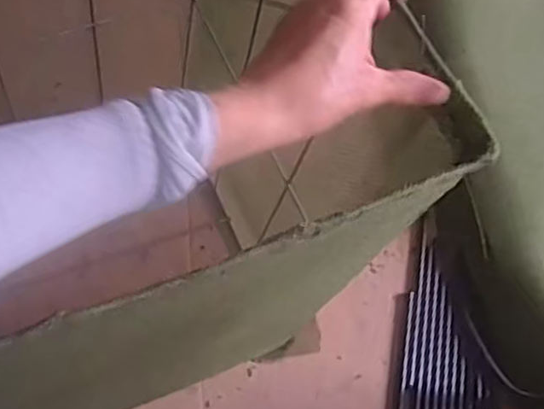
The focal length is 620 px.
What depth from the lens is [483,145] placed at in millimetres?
401

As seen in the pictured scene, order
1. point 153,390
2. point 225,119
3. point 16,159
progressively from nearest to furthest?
point 16,159 < point 225,119 < point 153,390

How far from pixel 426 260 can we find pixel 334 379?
0.752 ft

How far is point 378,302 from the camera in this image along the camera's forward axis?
949 mm

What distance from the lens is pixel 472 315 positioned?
95.7 centimetres

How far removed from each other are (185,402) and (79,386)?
1.211 ft

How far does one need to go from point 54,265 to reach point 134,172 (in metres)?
0.644

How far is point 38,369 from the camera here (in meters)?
0.425

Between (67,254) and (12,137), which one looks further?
(67,254)

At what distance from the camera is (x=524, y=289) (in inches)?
36.82

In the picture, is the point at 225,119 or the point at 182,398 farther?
the point at 182,398

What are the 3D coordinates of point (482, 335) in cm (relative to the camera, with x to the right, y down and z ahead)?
(28.1, 18.2, 94.7)

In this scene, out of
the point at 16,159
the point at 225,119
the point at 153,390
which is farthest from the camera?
the point at 153,390

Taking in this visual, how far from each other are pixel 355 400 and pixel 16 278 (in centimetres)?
49.9

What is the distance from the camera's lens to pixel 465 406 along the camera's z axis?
2.998 feet

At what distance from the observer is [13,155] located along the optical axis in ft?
0.836

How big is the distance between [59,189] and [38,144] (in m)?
0.022

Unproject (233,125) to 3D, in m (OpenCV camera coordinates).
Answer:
(-0.021, -0.039, 0.310)

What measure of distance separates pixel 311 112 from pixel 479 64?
2.670ft

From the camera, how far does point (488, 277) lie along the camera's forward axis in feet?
3.136

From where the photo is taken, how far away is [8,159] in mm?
253

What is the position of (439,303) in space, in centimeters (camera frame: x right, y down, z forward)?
(22.9, 14.2, 96.4)
